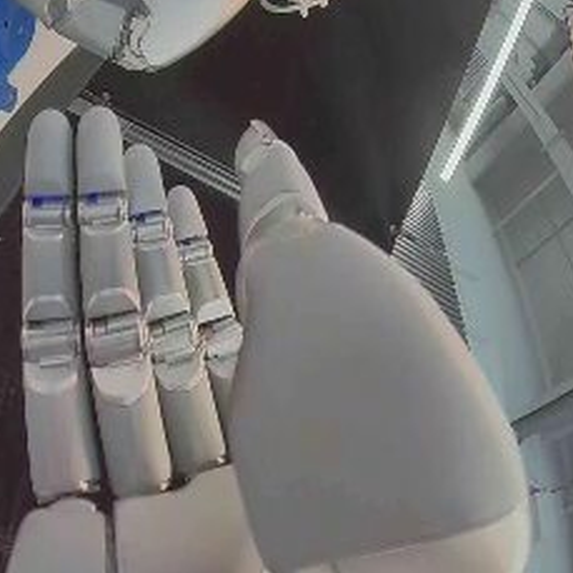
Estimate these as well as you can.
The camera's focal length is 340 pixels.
Relative to the camera, the surface at (x=484, y=163) sits at a depth of 298 centimetres.
The distance of the surface at (x=464, y=6) from the surface at (x=524, y=236) is about 228 centimetres.
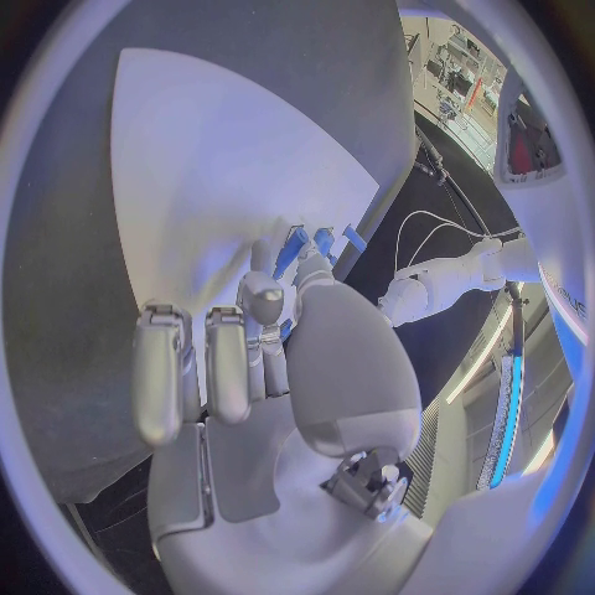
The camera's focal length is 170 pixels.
Relative to the camera, the surface at (x=378, y=291) sits at a depth of 70 centimetres.
The distance of the surface at (x=440, y=305) from the surface at (x=192, y=286) is about 50 centimetres.
